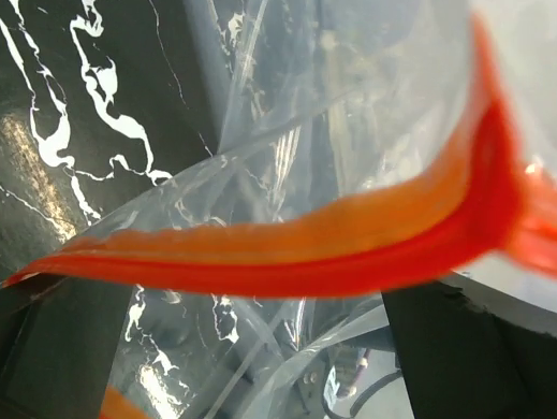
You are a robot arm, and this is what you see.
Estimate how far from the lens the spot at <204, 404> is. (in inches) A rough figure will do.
11
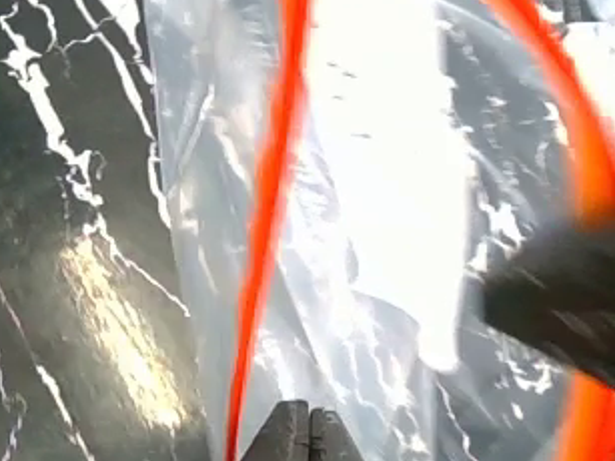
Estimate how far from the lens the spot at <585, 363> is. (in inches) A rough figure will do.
5
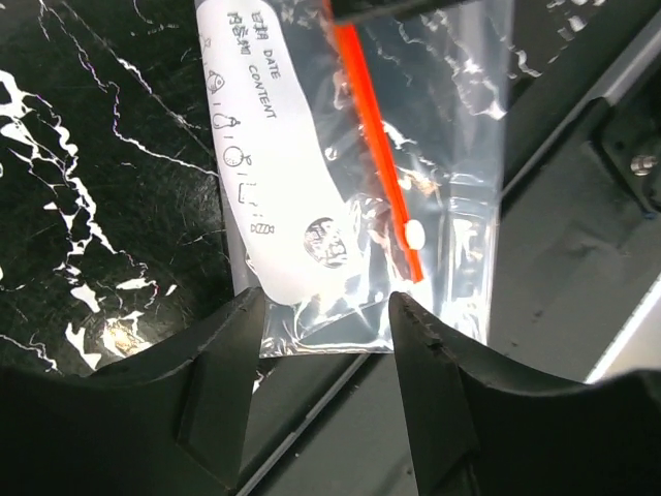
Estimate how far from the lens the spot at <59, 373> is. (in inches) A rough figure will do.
7
